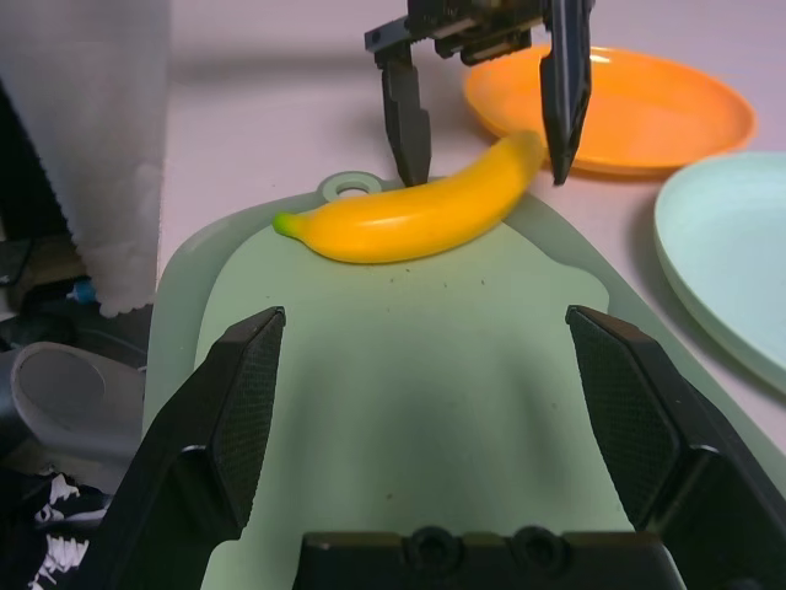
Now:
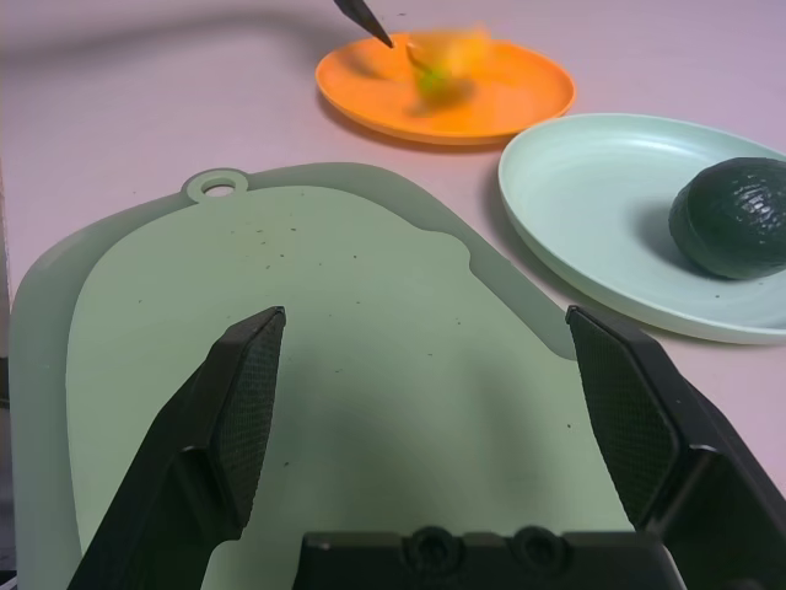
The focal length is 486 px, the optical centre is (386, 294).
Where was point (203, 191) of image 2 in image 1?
[337, 192]
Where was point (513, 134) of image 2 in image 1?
[678, 167]
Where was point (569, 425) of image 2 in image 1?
hidden
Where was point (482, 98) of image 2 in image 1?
[643, 124]
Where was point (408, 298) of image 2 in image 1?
[537, 335]
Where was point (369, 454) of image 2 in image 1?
[475, 502]
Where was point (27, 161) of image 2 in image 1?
[190, 148]
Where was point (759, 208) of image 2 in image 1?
out of view
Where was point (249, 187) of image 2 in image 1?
[381, 193]
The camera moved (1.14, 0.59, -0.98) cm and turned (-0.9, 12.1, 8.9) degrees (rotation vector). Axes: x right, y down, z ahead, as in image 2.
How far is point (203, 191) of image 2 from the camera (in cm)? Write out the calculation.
In image 1: (337, 192)
Lens distortion: small
Corrected for the turn = (337, 192) rotated by (0.9, -12.1, -8.9) degrees = (212, 196)
Shift in x = 212 - 203 = 9 px, too small to triangulate
Depth ≈ 27.6 cm
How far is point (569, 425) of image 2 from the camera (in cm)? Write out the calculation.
In image 1: hidden, so can't triangulate
Depth ≈ 18.2 cm
